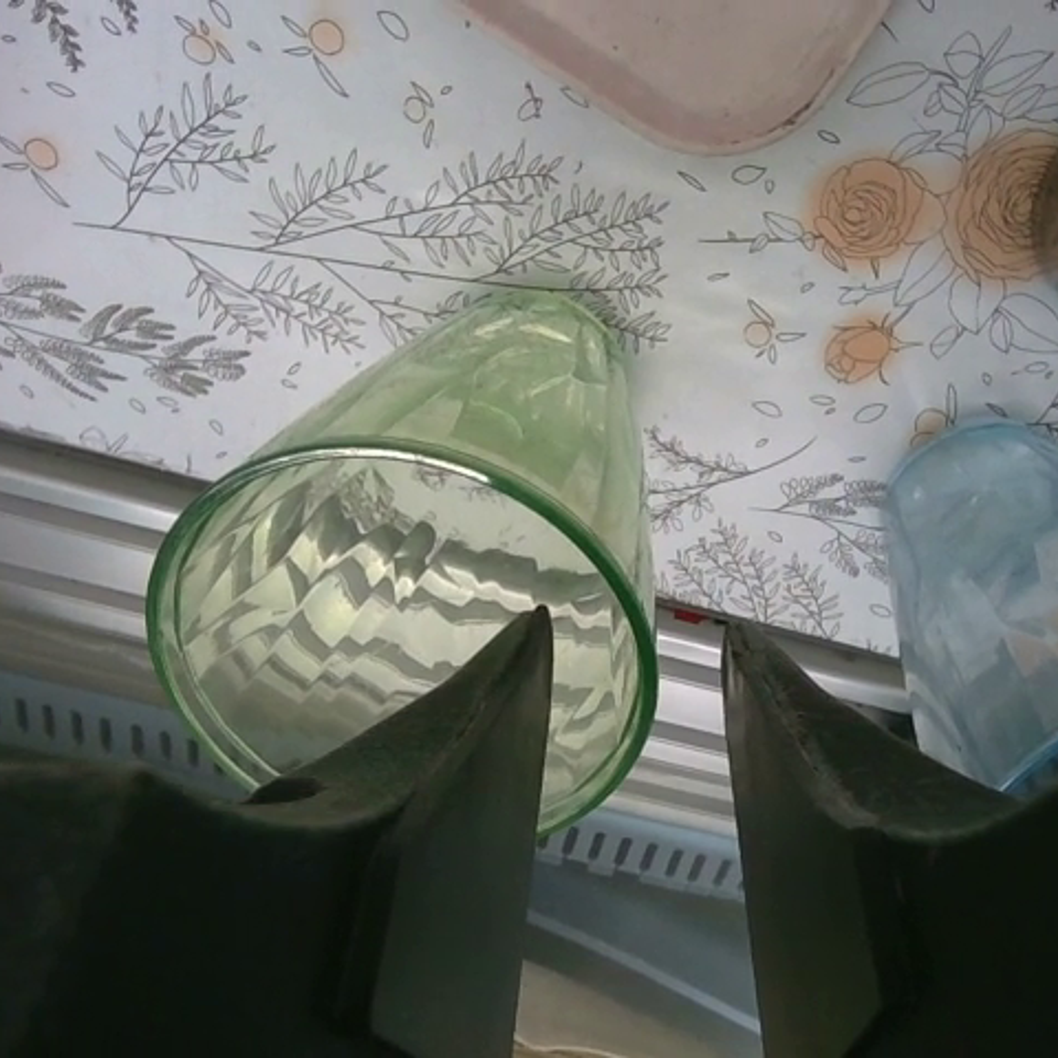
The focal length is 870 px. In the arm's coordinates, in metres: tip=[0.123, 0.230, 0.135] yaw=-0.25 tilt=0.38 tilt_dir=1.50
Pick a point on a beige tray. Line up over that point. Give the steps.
Beige tray: pixel (702, 76)
Spot straight below the gripper: (635, 636)
Gap right in the picture ≈ 0.006 m
Gap up in the picture ≈ 0.084 m
Picture right, in the arm's axes = (cos(yaw), sin(yaw)) = (cos(-0.25), sin(-0.25)) = (0.969, -0.247)
Picture up, in the arm's axes = (-sin(yaw), cos(yaw)) = (0.247, 0.969)
Move = gap right · picture right + gap up · picture up = 0.006 · (0.969, -0.247) + 0.084 · (0.247, 0.969) = (0.027, 0.080) m
New position = tip + move = (0.123, 0.230) + (0.027, 0.080) = (0.150, 0.310) m
Length of the move = √(0.027² + 0.080²) = 0.084 m
Lined up before the move (within 0.02 m)? 0.084 ≥ 0.02, so no
